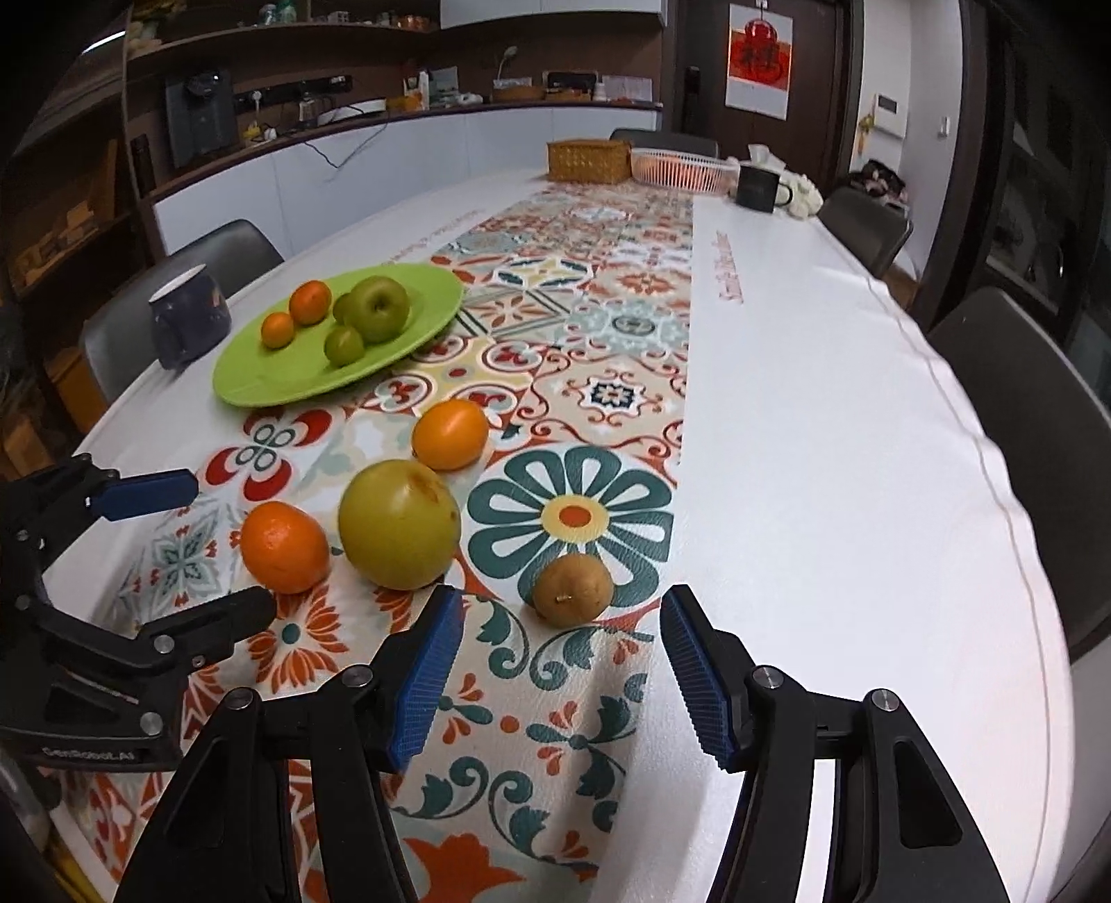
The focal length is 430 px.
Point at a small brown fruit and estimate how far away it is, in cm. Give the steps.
Pixel: (573, 589)
Endpoints: (543, 620), (602, 561)
Size in pixels = √((602 - 543)² + (620 - 561)²) = 83 px
Real size ≈ 2.9 cm
Distance from the camera = focal length × real size / size in pixels = 430 × 2.9 / 83 = 15.0 cm
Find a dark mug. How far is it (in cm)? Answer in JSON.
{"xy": [757, 188], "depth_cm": 64.4}
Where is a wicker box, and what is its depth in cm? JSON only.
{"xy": [589, 160], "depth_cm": 72.0}
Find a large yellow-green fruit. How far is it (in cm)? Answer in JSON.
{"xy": [398, 524], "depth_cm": 13.6}
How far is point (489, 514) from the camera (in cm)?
18.8
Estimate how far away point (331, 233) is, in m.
1.037
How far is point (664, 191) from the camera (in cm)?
72.5
